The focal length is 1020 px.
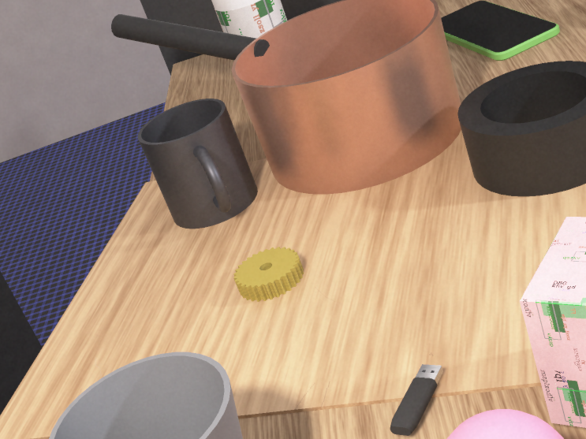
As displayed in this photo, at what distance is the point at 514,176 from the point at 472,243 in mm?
61

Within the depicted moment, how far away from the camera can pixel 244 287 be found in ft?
2.259

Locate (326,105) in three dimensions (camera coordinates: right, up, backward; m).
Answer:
(0.025, 0.083, -0.742)

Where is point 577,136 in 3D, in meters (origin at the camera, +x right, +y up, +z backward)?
(0.186, 0.054, -0.667)

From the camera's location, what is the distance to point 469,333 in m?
0.586

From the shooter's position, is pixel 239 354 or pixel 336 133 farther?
pixel 336 133

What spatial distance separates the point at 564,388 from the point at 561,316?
0.045m

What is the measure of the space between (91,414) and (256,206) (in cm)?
32.5

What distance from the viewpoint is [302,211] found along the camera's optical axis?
777 millimetres

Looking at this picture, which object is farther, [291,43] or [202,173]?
[291,43]

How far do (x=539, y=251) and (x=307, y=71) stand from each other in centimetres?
33.2

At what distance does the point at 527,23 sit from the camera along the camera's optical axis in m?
0.937

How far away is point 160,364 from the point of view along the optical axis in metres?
0.516

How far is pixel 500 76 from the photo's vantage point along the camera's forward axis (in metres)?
0.754

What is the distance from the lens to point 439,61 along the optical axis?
77.1 centimetres

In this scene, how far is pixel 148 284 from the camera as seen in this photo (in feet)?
2.483

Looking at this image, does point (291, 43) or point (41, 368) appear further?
point (291, 43)

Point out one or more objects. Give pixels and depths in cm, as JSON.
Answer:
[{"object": "gear", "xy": [268, 273], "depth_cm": 69.0}, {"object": "mug", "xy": [199, 163], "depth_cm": 77.9}, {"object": "phone", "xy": [496, 30], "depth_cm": 94.6}, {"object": "USB stick", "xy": [416, 399], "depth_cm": 54.2}]
